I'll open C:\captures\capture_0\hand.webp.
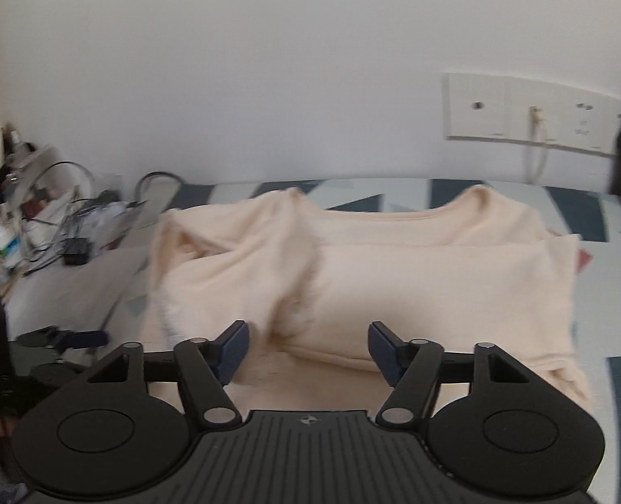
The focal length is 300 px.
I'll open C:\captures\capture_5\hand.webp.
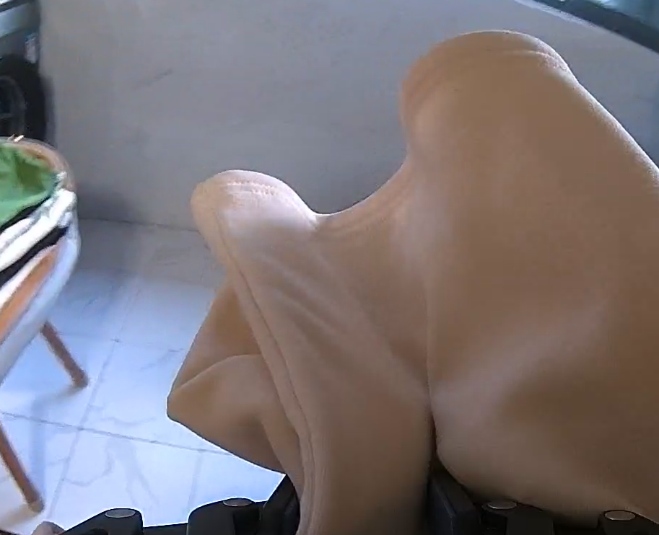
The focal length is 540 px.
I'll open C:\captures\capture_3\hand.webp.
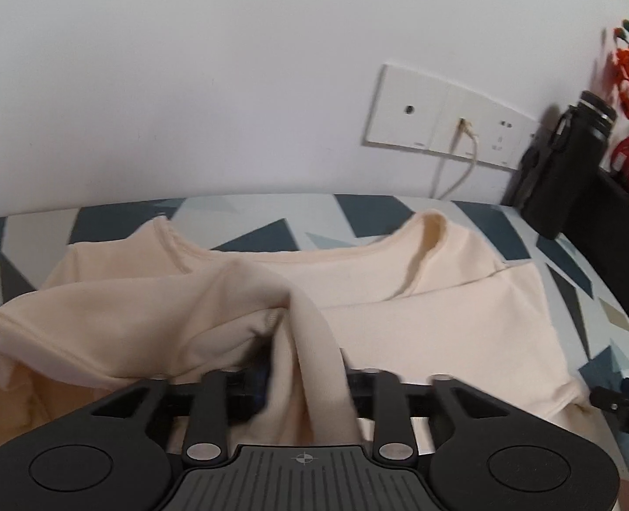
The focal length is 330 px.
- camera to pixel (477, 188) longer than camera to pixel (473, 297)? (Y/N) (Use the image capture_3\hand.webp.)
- Y
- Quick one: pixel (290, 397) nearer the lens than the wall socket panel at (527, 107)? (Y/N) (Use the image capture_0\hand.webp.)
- Y
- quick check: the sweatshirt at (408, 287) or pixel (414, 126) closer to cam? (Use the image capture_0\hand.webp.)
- The sweatshirt at (408, 287) sits closer.
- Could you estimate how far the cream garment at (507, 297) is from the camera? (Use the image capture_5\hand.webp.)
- Roughly 10.1 cm.
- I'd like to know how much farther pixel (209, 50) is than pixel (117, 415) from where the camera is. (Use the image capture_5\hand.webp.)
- Roughly 33.3 cm.
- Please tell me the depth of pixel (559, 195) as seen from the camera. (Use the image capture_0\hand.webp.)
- 31.6 cm.
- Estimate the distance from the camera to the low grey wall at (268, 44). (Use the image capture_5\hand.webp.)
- 149.0 cm from the camera.
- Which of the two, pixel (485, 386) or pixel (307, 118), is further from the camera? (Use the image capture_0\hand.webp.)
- Probably pixel (307, 118).
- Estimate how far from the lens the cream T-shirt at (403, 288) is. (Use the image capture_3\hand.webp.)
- That's 25.3 cm.
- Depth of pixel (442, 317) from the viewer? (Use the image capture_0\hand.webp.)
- That's 22.8 cm.
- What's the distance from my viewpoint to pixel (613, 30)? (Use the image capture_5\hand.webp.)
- I'd estimate 137.3 cm.
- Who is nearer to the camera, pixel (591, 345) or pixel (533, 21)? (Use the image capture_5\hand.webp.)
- Pixel (591, 345), it seems.
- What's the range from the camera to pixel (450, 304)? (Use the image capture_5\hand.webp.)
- 10.9 cm from the camera.
